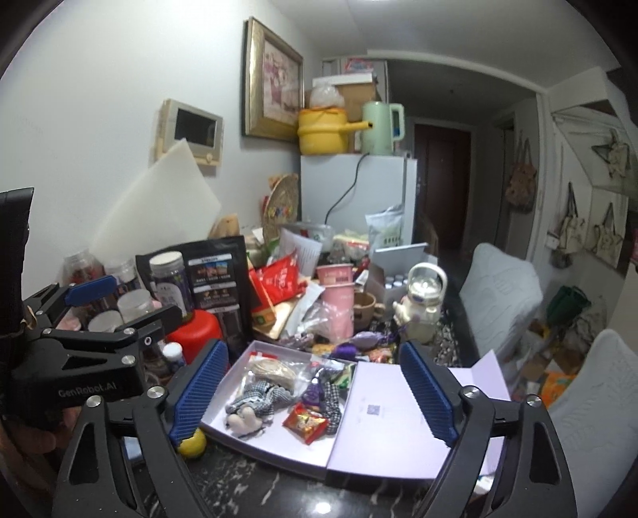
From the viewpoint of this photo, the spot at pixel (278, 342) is 20.0 inches away.
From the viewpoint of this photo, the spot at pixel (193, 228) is 22.7 inches away.
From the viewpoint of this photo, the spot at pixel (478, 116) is 83.9 inches away.
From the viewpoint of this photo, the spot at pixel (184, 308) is 14.6 inches away.
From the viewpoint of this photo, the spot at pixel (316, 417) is 13.7 inches away.
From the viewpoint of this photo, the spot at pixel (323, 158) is 39.0 inches away.
